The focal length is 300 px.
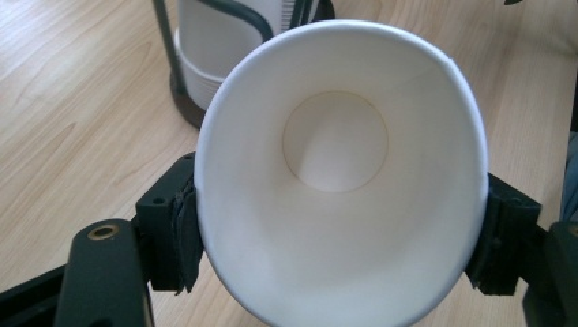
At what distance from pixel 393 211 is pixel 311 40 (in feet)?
0.212

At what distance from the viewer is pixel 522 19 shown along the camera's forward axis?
37.1 cm

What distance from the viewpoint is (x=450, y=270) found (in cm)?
7.6

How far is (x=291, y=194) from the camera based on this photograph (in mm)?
130

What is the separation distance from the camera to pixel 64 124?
0.232 m

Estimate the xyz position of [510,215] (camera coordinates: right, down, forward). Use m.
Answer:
(0.051, 0.012, 0.067)

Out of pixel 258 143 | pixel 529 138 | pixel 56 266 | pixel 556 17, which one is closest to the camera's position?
pixel 258 143

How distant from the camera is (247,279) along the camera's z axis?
8.3 centimetres

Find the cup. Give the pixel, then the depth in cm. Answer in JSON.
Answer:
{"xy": [341, 169], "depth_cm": 13.9}

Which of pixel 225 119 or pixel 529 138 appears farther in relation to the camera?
pixel 529 138

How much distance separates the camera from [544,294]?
63 millimetres

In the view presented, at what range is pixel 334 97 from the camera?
125 millimetres

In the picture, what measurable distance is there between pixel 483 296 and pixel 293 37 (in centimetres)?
26.5

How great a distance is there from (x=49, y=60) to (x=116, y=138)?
0.096 metres

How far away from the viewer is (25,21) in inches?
10.23

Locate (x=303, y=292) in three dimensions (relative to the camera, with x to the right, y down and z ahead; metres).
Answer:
(0.004, 0.038, 0.087)

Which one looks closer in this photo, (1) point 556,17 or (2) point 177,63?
(2) point 177,63

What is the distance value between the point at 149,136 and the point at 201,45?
3.87 inches
